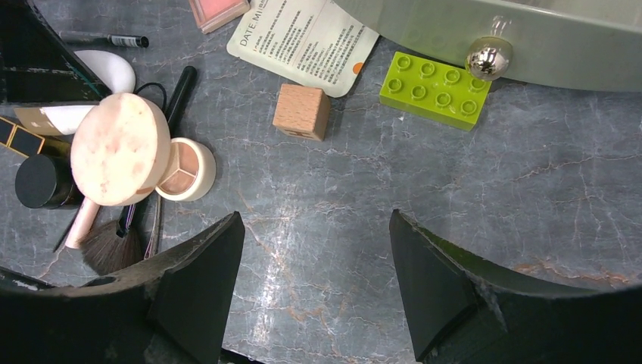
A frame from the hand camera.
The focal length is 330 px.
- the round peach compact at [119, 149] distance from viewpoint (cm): 25
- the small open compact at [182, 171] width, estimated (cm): 4
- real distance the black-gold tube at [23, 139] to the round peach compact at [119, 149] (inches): 5
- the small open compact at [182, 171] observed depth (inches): 10
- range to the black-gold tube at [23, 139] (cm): 29
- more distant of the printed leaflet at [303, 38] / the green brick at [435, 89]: printed leaflet
